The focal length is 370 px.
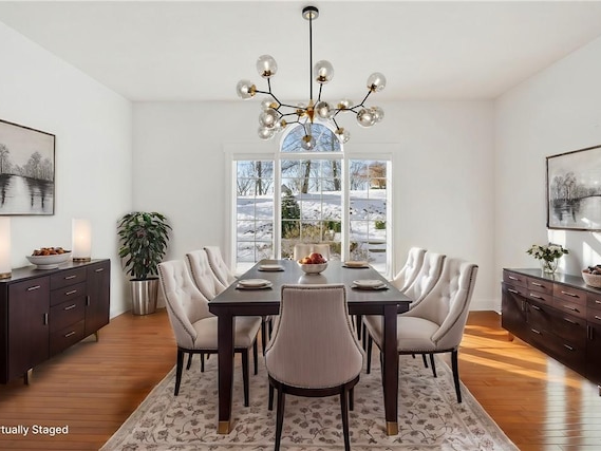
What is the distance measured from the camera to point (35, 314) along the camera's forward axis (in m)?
3.00

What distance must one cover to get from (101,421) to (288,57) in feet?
11.4

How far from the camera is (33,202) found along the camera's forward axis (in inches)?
142

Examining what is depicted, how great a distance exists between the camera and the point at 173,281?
268 centimetres

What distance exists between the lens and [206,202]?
5.43 m

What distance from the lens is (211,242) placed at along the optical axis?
5.41 metres

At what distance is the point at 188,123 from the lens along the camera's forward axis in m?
5.43

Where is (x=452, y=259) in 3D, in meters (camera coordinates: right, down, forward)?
(1.16, 0.26, 2.82)

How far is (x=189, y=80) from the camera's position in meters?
4.53

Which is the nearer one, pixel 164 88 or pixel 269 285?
pixel 269 285

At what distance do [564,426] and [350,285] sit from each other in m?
1.59

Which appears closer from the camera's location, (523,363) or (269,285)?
(269,285)

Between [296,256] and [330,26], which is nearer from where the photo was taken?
[330,26]

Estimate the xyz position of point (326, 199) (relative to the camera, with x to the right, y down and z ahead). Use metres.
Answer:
(0.39, -0.39, 5.48)

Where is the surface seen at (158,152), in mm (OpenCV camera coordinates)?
(-2042, -1054, 5458)

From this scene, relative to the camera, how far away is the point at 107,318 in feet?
13.5

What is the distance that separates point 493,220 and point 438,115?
1.68 meters

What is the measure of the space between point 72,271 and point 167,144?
8.31 feet

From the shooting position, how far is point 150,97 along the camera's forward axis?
5232 millimetres

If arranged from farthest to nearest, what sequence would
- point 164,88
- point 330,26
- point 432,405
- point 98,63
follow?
point 164,88 > point 98,63 > point 330,26 > point 432,405

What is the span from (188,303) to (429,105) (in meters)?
4.24

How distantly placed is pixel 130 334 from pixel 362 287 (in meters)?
2.98

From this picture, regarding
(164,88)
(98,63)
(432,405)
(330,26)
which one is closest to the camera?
(432,405)
